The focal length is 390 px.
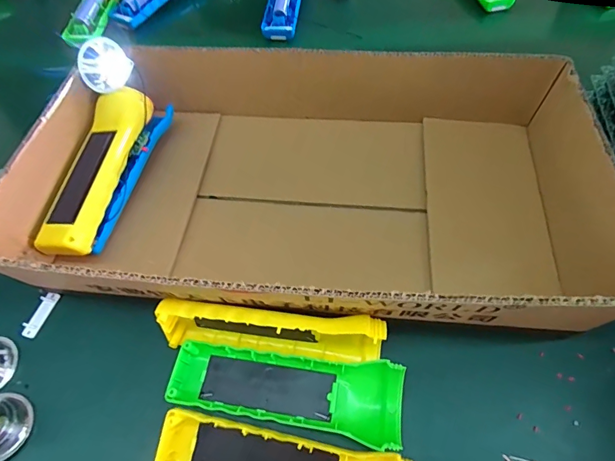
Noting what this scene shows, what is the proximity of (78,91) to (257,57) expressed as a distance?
0.155 metres

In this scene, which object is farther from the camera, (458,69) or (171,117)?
(171,117)

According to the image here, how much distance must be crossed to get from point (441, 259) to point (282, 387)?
0.504 ft

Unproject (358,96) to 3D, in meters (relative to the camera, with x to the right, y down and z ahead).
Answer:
(0.047, -0.124, 0.359)

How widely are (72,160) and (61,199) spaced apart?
0.039 metres

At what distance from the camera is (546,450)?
0.246m

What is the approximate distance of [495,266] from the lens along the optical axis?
30.2cm

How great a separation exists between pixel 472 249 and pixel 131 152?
296 mm

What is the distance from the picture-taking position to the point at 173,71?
354 mm

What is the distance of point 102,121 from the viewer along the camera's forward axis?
0.342m

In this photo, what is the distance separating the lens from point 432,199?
0.334 m

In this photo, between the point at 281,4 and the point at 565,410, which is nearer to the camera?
the point at 565,410

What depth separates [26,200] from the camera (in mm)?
293

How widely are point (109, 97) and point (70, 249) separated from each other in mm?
138

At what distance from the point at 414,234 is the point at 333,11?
0.383 m

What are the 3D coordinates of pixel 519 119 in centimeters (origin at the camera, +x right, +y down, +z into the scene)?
(19.8, -10.4, 36.2)

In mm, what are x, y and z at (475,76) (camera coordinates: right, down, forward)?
(143, -131, 329)

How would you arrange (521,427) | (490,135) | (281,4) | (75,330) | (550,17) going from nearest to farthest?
(521,427) < (75,330) < (490,135) < (281,4) < (550,17)

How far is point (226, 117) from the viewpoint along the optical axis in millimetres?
393

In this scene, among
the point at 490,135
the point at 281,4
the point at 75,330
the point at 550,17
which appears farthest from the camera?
the point at 550,17

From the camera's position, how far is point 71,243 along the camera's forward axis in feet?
0.945

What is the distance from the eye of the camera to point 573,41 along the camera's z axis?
0.647 metres

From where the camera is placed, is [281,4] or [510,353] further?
[281,4]
